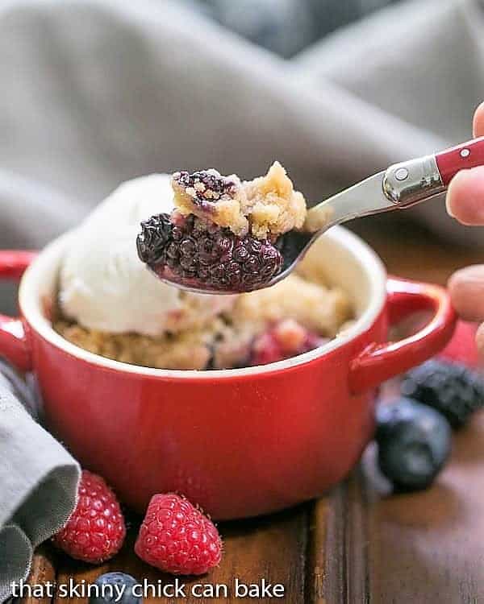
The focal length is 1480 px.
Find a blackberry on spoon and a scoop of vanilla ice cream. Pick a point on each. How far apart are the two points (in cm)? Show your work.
Blackberry on spoon: pixel (207, 239), depth ≈ 33.9 cm
Scoop of vanilla ice cream: pixel (122, 274), depth ≈ 37.2 cm
Difference across the image ≈ 2.4 cm
Depth difference = 37.2 − 33.9 = 3.3 cm
Total distance = √(difference across the image² + depth difference²) = √(2.4² + 3.3²) = 4.1 cm
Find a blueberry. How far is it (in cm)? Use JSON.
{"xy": [411, 443], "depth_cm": 38.1}
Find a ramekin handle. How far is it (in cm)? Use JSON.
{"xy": [410, 345], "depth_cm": 36.4}
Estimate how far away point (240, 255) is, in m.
0.34
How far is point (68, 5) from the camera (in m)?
0.47
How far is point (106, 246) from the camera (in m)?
0.38
